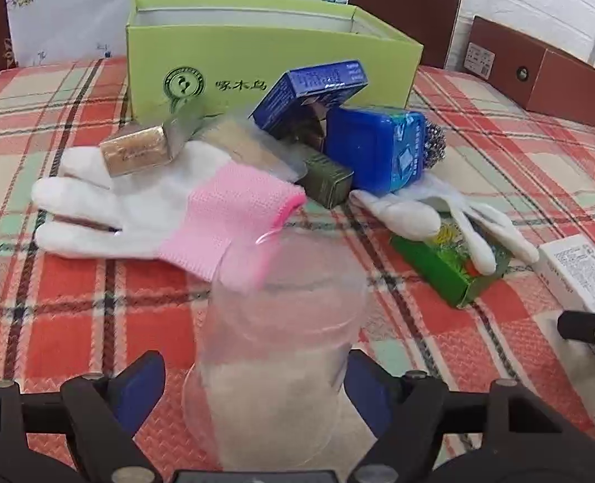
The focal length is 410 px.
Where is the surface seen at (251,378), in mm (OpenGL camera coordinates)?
(-14, -42, -120)

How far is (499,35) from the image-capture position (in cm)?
57.1

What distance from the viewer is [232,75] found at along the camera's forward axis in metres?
0.33

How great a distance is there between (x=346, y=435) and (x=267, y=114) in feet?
0.66

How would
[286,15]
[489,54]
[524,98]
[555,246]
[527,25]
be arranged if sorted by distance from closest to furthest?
[555,246] < [286,15] < [524,98] < [489,54] < [527,25]

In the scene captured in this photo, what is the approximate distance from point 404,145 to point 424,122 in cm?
3.5

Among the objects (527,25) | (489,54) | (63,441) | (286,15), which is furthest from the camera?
(527,25)

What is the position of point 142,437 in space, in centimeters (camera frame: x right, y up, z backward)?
(-6.0, -7.8, -14.1)

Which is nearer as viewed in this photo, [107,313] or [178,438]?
[178,438]

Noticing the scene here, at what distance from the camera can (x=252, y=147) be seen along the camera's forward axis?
0.27 meters

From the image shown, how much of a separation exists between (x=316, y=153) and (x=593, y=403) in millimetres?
248

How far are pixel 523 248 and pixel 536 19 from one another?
714mm

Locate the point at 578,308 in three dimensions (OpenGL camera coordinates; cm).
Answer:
(19.2, -4.2, -22.9)

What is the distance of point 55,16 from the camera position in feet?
1.37

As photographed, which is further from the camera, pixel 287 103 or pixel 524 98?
pixel 524 98

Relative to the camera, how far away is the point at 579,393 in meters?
0.19

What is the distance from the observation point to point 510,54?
560 millimetres

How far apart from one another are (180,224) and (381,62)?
0.26 meters

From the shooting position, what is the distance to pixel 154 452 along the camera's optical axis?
13.7 cm

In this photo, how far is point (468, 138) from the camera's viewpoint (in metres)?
0.43

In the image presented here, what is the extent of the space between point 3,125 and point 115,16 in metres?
0.24

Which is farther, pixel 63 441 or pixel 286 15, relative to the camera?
pixel 286 15

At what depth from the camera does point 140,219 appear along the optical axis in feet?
0.72
